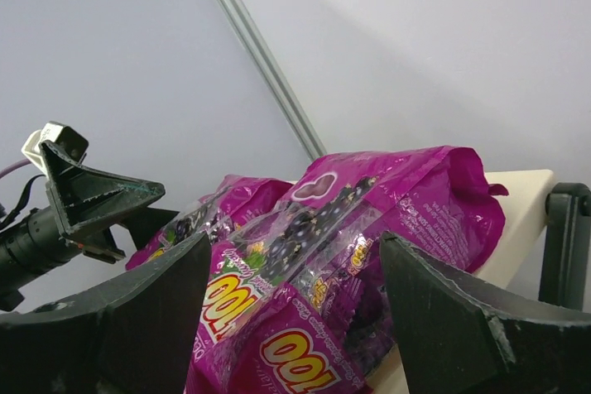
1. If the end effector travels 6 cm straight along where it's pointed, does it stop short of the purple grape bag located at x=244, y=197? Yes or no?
yes
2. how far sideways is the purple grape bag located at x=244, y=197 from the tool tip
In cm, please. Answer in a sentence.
The left/right gap between the gripper fingers and the purple grape bag located at x=244, y=197 measures 4.1 cm to the left.
